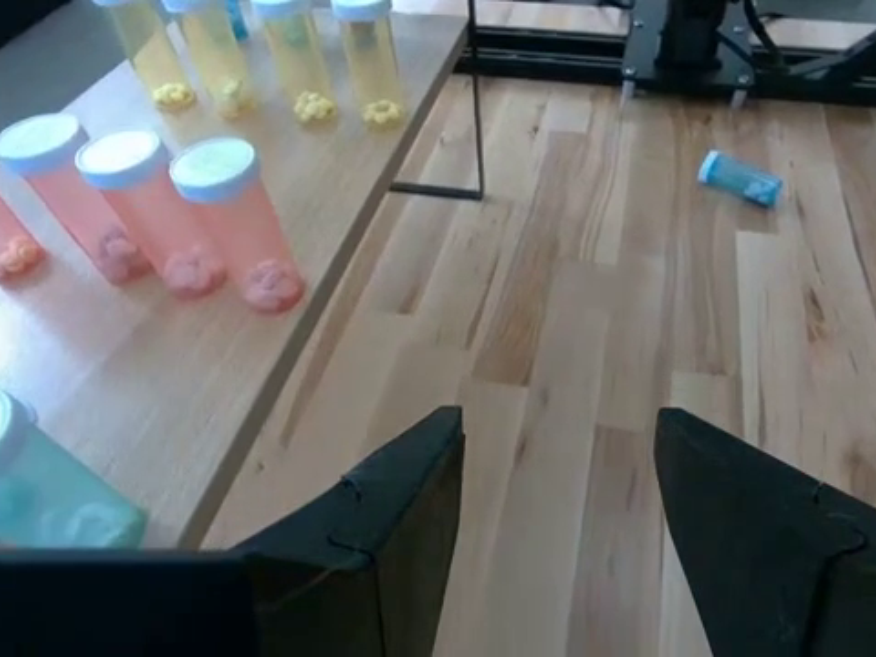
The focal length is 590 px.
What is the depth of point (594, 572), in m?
0.305
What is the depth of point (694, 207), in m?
0.480
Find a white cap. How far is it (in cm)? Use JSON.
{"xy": [214, 170], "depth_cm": 18.3}
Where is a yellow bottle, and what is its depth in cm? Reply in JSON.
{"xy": [369, 33], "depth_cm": 27.2}
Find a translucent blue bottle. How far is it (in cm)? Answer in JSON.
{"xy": [11, 484], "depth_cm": 12.9}
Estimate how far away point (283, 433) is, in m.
0.359
